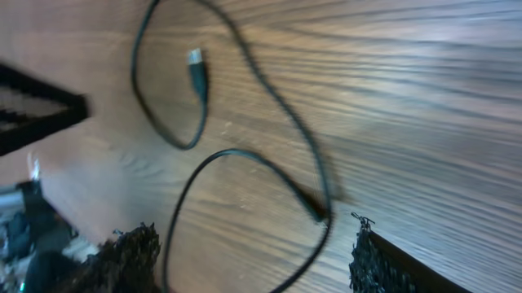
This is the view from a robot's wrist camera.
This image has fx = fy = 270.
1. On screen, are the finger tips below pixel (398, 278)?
no
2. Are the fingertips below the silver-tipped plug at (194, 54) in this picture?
yes
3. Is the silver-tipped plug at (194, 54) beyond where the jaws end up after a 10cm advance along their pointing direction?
yes
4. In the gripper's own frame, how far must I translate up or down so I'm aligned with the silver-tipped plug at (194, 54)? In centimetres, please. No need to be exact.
up by 5cm
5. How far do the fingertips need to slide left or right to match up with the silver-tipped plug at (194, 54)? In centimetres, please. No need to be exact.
left by 6cm
